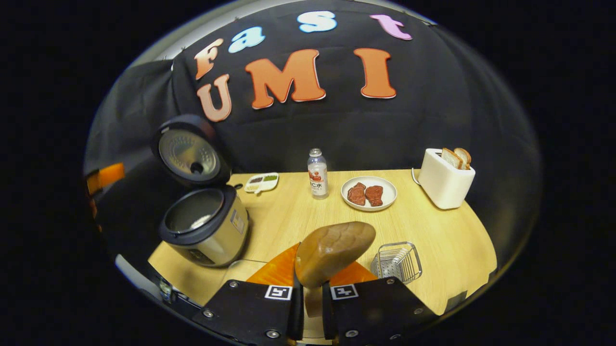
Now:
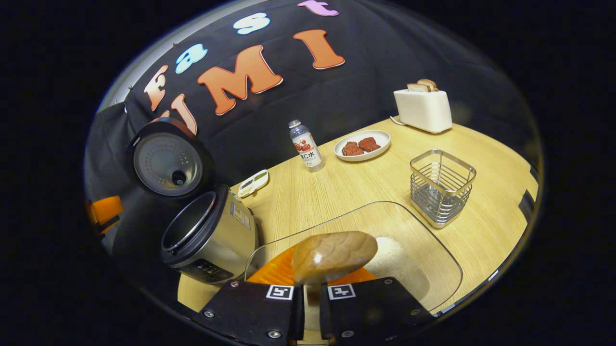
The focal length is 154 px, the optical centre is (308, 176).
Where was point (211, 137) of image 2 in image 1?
[239, 124]
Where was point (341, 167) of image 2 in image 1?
[340, 207]
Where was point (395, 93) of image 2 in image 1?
[427, 152]
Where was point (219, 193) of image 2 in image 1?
[227, 196]
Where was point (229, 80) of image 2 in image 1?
[275, 78]
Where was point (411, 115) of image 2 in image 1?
[429, 180]
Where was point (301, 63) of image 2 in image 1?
[349, 83]
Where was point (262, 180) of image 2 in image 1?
[270, 183]
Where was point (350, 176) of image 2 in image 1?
[341, 218]
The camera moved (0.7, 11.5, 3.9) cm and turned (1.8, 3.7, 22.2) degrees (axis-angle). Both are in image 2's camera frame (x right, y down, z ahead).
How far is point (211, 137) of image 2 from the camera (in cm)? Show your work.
Same point in image 1: (239, 124)
Lens distortion: too large to triangulate
Depth by eye ≈ 65.8 cm
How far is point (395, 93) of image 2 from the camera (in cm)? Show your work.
Same point in image 1: (427, 152)
Lens distortion: too large to triangulate
Depth by eye ≈ 43.9 cm
